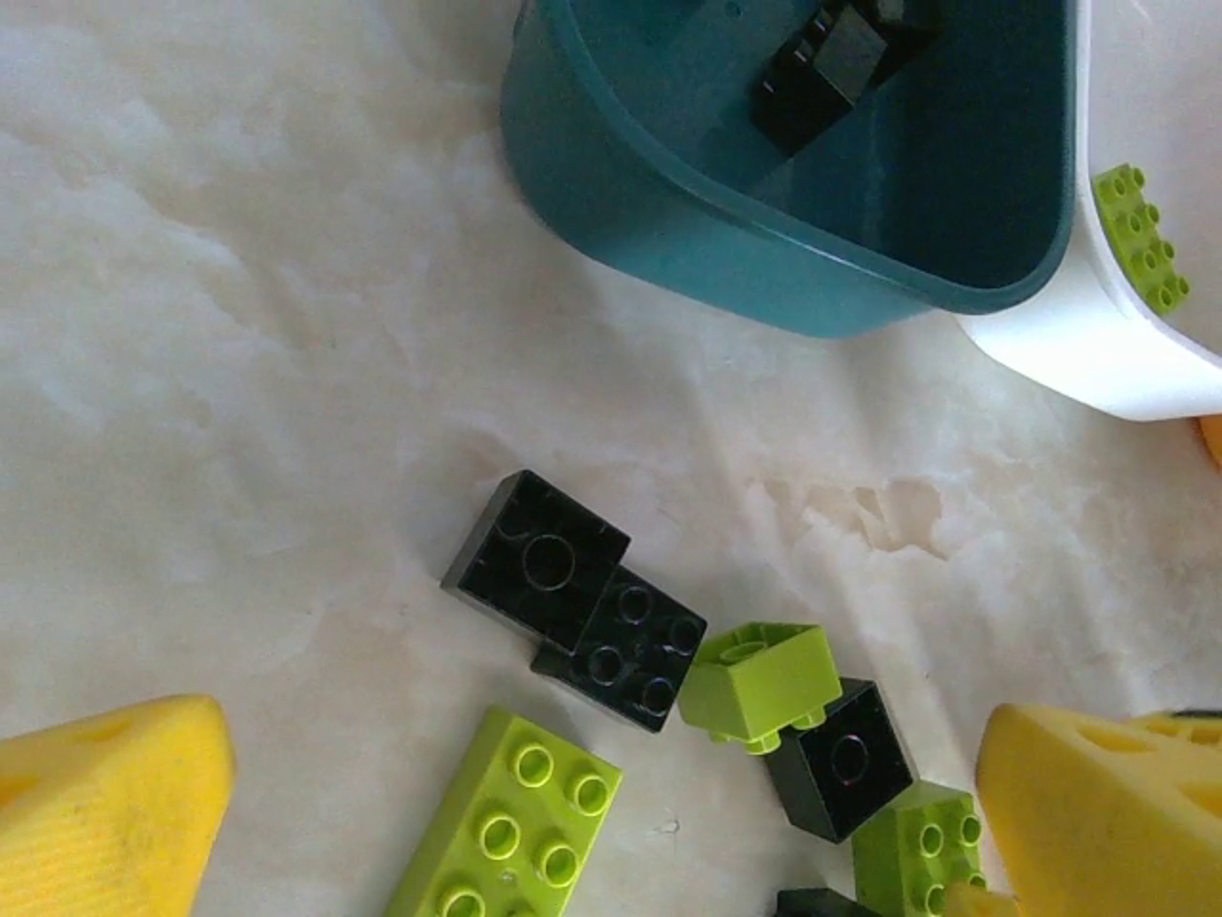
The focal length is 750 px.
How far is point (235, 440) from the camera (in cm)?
17.2
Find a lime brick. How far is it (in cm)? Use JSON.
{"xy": [506, 845], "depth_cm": 16.2}
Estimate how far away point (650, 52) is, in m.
0.237
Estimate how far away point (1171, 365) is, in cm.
23.8
